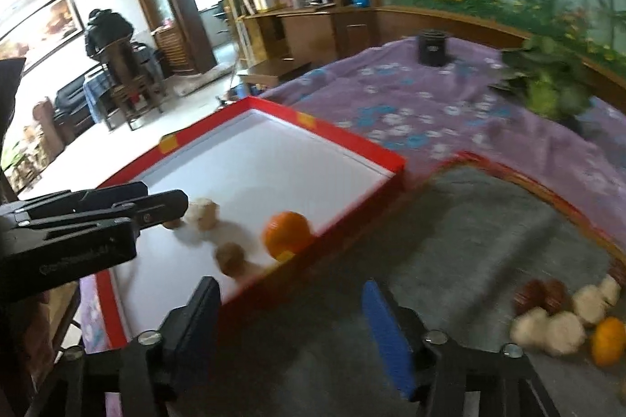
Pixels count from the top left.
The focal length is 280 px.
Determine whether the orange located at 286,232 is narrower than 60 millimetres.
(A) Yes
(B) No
(A) Yes
